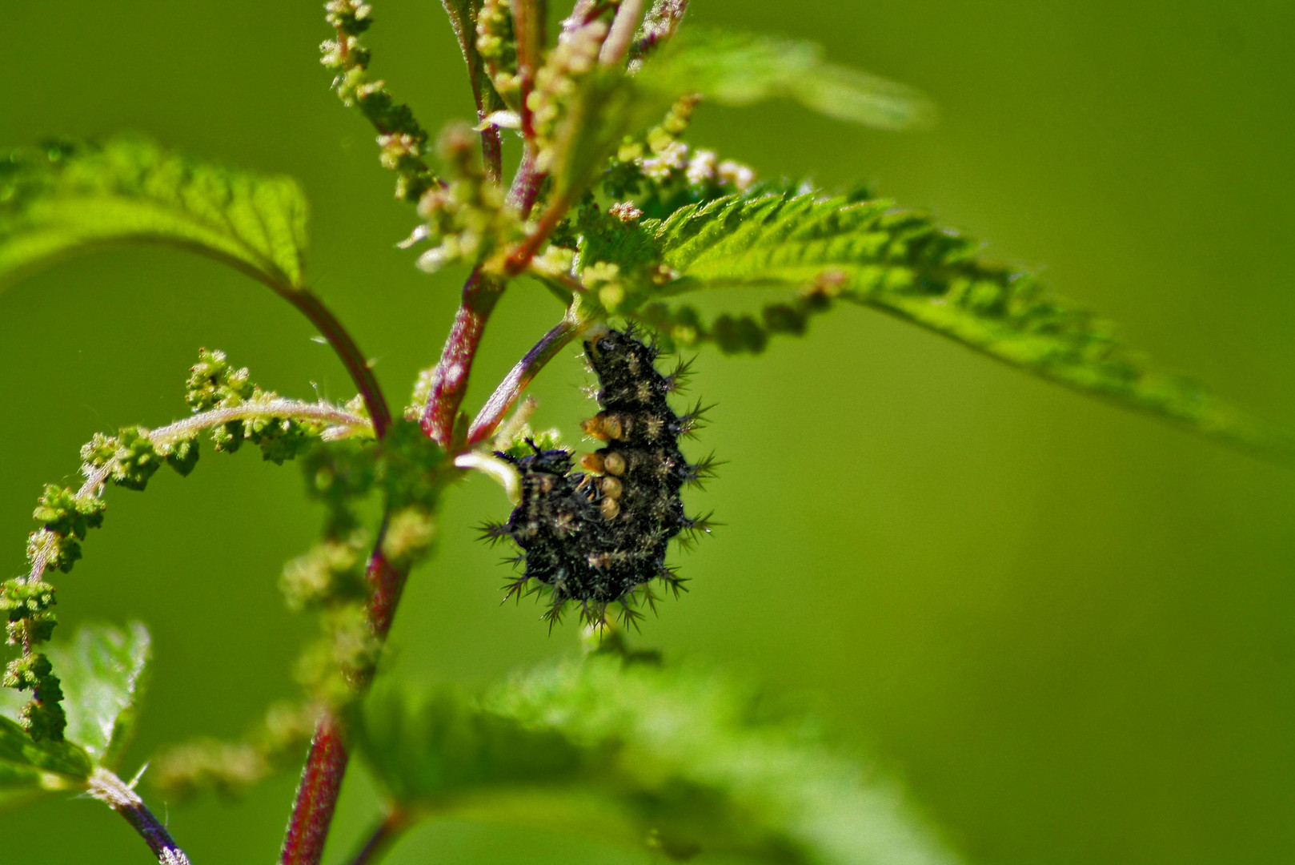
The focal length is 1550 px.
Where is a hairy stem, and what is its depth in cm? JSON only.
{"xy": [471, 324], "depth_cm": 10.5}
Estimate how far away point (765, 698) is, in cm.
8.7
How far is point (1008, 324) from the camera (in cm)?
9.3
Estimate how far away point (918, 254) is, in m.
0.094
